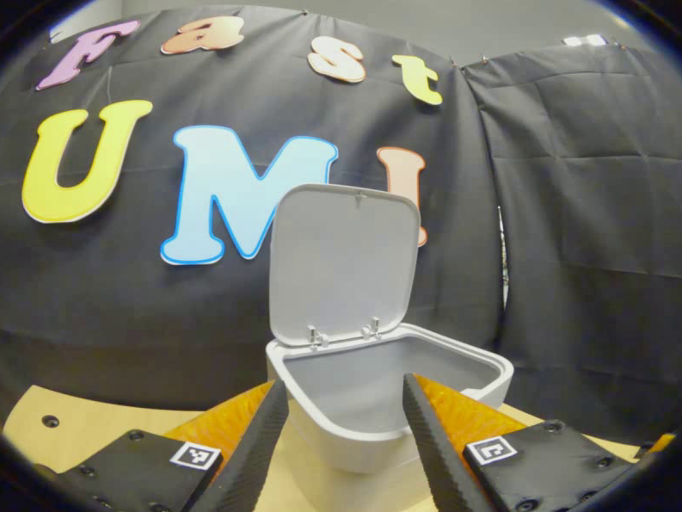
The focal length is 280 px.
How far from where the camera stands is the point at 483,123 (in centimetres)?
99.4

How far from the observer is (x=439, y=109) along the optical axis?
3.022 feet

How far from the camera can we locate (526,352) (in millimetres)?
686

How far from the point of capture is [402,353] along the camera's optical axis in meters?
0.346

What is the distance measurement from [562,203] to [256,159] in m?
0.927

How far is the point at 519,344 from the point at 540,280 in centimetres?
24.4

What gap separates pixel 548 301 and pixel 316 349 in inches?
30.63

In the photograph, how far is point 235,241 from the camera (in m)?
0.534

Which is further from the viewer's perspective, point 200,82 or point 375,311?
point 200,82

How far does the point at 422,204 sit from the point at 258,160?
514 millimetres

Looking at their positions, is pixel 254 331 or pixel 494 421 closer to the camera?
pixel 494 421

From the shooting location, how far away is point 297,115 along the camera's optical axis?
61.5 cm

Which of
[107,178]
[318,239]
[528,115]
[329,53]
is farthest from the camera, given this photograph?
[528,115]

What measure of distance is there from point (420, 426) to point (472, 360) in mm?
190

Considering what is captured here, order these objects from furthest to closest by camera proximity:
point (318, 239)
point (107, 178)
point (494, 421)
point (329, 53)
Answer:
1. point (329, 53)
2. point (107, 178)
3. point (318, 239)
4. point (494, 421)

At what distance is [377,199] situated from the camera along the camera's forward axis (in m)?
0.322

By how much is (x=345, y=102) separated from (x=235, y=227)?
20.42 inches

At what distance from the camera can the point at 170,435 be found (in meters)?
0.067

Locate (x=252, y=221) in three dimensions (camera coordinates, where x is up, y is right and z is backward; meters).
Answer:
(0.083, -0.186, -0.553)

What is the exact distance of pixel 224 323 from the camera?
1.714 feet

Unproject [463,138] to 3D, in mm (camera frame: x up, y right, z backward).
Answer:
(532, 489, -932)

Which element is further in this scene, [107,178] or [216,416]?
[107,178]

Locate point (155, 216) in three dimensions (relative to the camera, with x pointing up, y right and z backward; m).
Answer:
(0.093, -0.373, -0.458)
